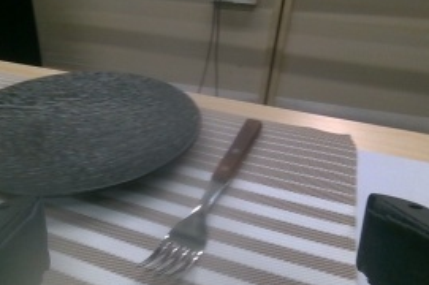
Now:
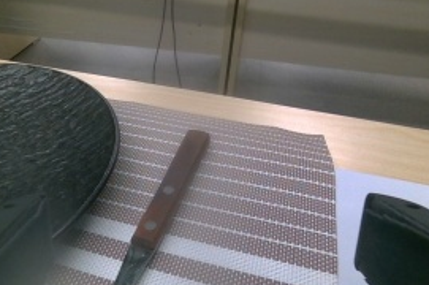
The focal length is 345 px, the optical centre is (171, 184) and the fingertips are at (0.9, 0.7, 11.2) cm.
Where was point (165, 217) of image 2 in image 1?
[233, 166]
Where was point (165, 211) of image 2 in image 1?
[233, 162]
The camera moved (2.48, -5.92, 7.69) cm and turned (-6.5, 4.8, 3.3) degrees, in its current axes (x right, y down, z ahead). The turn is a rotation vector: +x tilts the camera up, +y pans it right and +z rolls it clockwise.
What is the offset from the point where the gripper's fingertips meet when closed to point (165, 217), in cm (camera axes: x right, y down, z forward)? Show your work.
Match in image 1: (233, 166)
Lens distortion: small
Corrected for the turn = (233, 166) rotated by (6.5, -4.8, -3.3) degrees = (202, 124)
Disparity in y = 124 - 217 = -93 px
Pixels from centre = 124 - 184 = -60 px
Depth = (focal length * move down - pixels from centre * move ahead) / disparity = (345 * (-5.92) - (-60) * 7.69) / (-93) = (-2042.4 - (-461.4)) / (-93) = -1581 / (-93) = 17.0 cm
Right of the camera = (x - centre x) * depth / focal length = (165 - 171) * 17.0 / 345 = -0.3 cm
Down from the camera = (y - centre y) * depth / focal length = (217 - 184) * 17.0 / 345 = 1.6 cm
From the fingertips = (right, down, depth) - fingertips = (-0.3, 1.6, 17.0) - (0.9, 0.7, 11.2) = (-1.2, 0.9, 5.8) cm
Between the fingers? no
